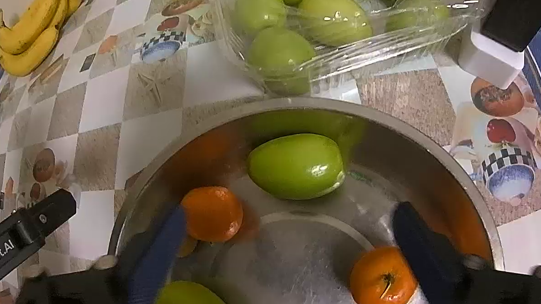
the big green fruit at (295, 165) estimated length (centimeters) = 5.3
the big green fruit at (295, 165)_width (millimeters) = 37
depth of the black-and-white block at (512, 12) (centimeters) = 12.5
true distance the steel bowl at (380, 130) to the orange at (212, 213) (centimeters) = 10.3
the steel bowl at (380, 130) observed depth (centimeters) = 14.8
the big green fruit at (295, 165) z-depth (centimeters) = 14.6
